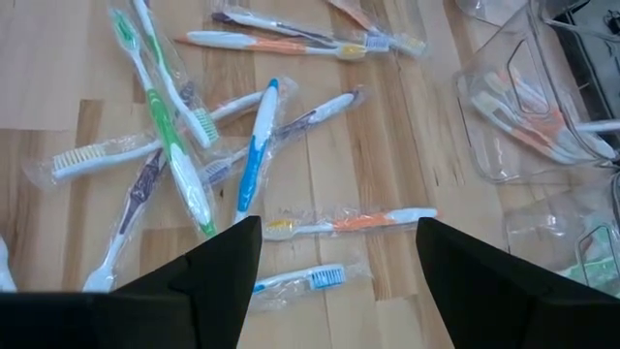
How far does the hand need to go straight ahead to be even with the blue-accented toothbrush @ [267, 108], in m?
Looks like 0.166 metres.
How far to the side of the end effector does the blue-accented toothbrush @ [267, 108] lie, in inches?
That's 1.8 inches to the left.
